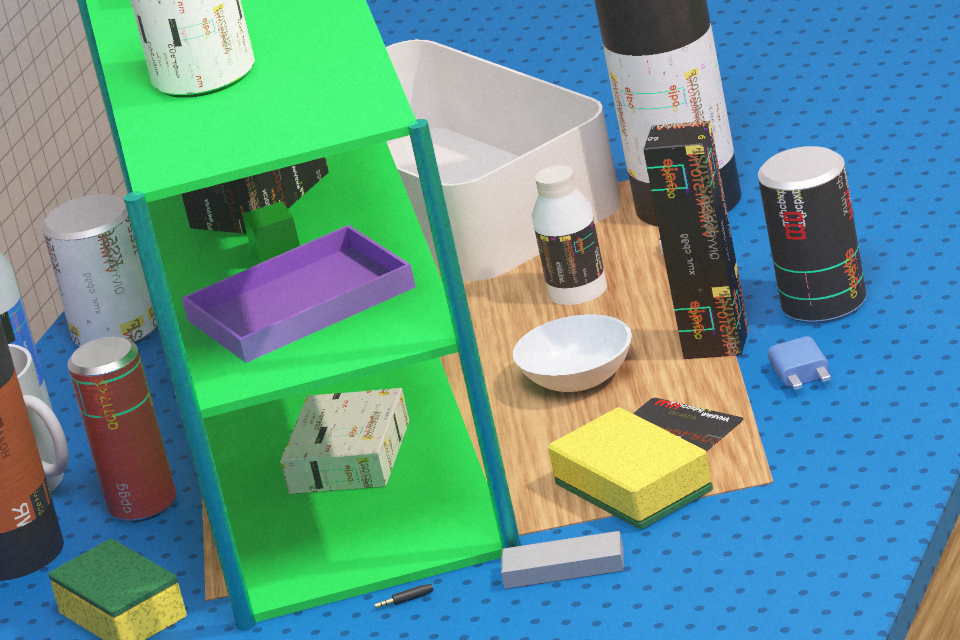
Query: Depth-wise, the spot at (437, 134) or the sponge seen at (630, 467): which comes first?
Result: the sponge seen at (630, 467)
Query: Depth-wise, the block seen at (562, 560) or the spot at (35, 333): which comes first?
Result: the block seen at (562, 560)
Query: Depth reading at the can seen at (812, 234)?
Result: 9.7 ft
Query: What is the distance between the camera and the card seen at (689, 421)?
Result: 9.5 ft
Query: Looking at this photo, is the spot at (703, 91) farther from the camera than the spot at (80, 114)?
Result: no
